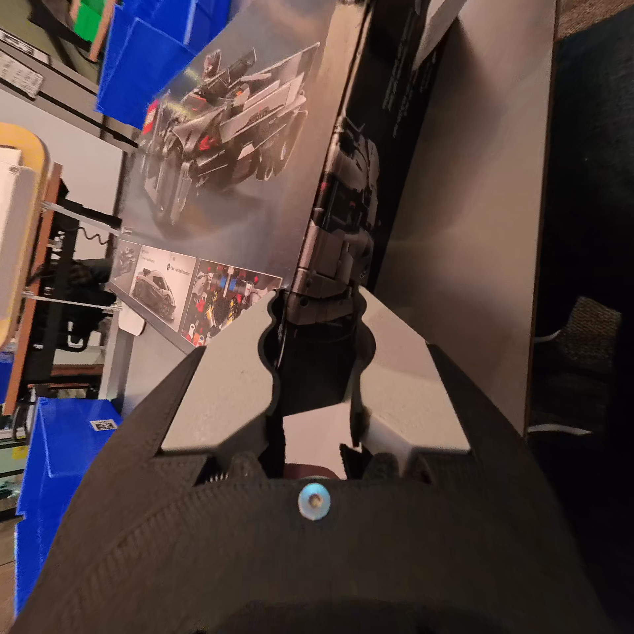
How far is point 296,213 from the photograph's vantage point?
0.132m

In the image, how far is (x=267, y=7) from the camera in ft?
0.577

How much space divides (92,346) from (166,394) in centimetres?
430.1

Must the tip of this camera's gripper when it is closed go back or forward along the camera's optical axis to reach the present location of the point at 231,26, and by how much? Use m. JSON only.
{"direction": "forward", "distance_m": 0.059}

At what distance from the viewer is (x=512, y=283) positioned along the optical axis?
5.09 inches

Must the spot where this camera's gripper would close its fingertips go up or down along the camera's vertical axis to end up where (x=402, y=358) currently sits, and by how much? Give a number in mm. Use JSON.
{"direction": "down", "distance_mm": 29}

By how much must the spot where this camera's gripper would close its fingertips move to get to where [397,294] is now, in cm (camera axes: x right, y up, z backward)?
(5.1, -0.1, -1.5)

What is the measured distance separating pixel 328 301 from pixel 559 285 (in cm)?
20.3

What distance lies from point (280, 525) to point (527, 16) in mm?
244

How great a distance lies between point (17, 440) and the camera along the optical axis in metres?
1.443

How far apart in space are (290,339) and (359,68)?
0.416 feet

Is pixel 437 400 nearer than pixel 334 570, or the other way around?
pixel 334 570

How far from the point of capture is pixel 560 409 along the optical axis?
613mm

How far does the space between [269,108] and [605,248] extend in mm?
223

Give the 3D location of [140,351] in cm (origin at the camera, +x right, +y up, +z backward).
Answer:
(-30.6, -6.0, -46.1)

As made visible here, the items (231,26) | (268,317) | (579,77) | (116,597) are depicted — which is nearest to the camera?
(116,597)

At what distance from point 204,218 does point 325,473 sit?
0.204 m

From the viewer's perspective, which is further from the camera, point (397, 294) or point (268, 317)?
point (397, 294)

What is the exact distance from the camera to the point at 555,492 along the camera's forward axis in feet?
0.483

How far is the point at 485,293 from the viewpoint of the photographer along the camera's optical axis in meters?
0.136

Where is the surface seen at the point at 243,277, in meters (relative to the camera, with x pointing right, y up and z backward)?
(-0.043, 0.023, -0.156)

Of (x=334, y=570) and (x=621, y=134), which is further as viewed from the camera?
(x=621, y=134)

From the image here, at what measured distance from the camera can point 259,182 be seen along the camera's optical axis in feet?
0.513

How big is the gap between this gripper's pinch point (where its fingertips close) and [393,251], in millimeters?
60

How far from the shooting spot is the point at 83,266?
2.059 metres

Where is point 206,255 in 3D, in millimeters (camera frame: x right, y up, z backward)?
(-80, 44, -191)

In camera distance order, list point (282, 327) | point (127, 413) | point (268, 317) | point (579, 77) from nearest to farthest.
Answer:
point (268, 317) < point (282, 327) < point (579, 77) < point (127, 413)
